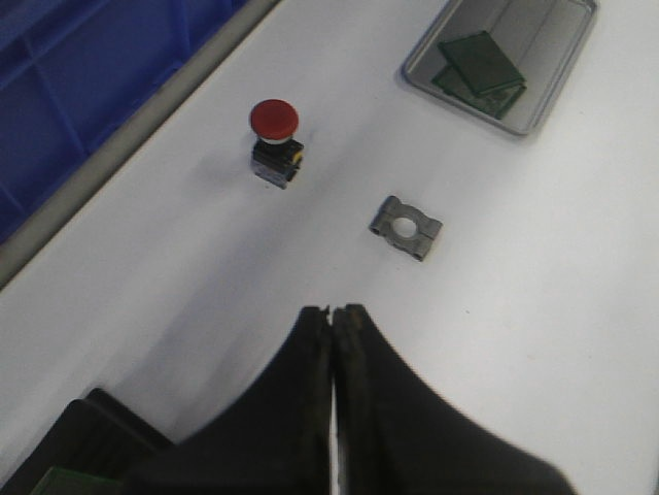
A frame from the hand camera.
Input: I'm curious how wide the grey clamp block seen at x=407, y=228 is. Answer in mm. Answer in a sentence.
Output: Edge to edge, the grey clamp block seen at x=407, y=228 spans 53 mm.
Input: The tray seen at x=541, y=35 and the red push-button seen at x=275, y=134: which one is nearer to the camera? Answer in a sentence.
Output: Between the tray seen at x=541, y=35 and the red push-button seen at x=275, y=134, the one that comes first in depth is the red push-button.
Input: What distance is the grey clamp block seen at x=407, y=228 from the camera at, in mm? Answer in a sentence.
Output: The range from the camera to the grey clamp block seen at x=407, y=228 is 441 mm.
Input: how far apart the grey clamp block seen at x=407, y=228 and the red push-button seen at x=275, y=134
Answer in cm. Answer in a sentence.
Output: Measured in 3D, the distance from the grey clamp block seen at x=407, y=228 to the red push-button seen at x=275, y=134 is 14.1 cm.
